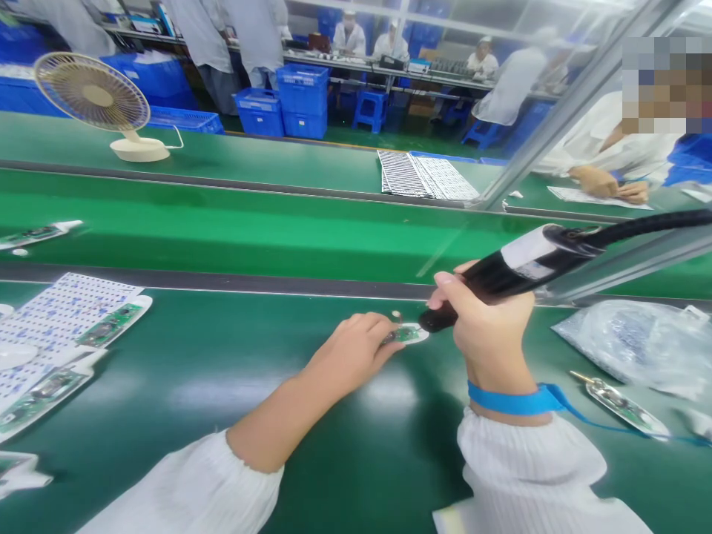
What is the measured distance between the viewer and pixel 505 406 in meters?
0.188

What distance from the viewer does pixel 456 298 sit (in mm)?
187

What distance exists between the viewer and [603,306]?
0.337 m

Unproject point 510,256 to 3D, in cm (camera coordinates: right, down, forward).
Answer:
(10.5, -0.9, 15.1)

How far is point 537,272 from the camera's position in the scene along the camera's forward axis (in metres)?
0.141

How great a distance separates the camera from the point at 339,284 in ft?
1.225

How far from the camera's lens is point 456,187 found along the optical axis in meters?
0.657

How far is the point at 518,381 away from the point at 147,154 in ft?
3.054

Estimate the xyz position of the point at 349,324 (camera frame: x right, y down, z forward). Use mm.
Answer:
(-8, 100, 299)

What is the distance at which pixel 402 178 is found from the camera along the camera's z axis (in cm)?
64.6

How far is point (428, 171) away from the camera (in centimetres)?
71.4

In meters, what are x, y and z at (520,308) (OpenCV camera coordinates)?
(0.140, 0.048, 0.191)

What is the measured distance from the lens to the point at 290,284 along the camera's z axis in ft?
1.224
